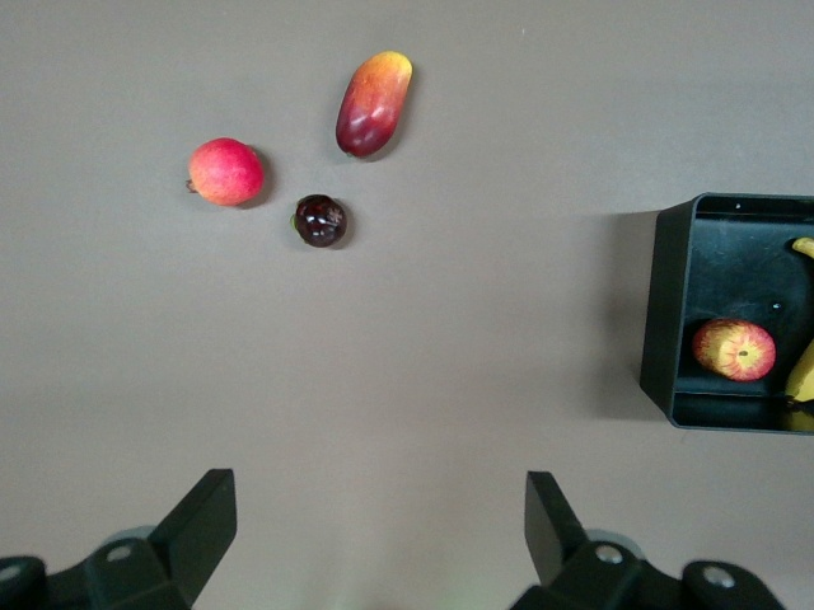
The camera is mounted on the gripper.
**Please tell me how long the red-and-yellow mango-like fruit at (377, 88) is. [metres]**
Approx. 0.116 m

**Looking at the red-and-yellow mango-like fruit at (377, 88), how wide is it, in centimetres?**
Approx. 6.5 cm

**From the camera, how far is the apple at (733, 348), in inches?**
Approx. 20.8 in

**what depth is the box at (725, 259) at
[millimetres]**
Approx. 579 mm

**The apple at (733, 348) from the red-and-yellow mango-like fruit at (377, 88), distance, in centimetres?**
Approx. 47.7 cm

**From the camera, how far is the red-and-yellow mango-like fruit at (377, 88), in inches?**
Approx. 20.8 in

